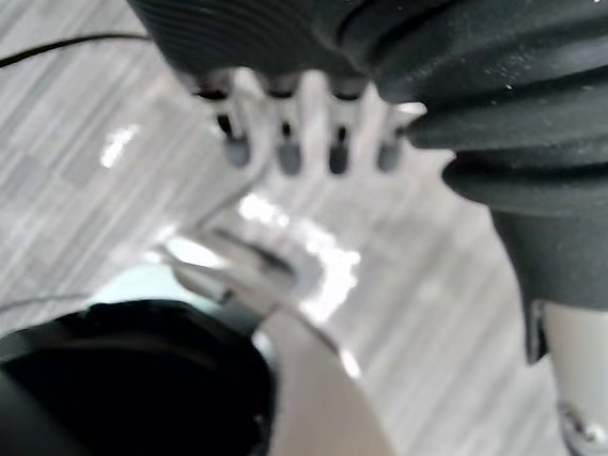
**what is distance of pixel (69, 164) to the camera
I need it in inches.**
I'd estimate 22.9 in.

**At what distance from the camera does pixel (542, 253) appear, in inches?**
Close to 2.9 in.

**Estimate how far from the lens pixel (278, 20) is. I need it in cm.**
Maybe 7.9 cm.

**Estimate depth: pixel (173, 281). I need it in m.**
Estimated at 0.165 m.

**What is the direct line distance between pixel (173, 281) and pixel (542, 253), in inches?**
I get 6.0 in.

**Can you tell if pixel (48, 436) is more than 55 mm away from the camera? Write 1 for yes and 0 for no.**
1

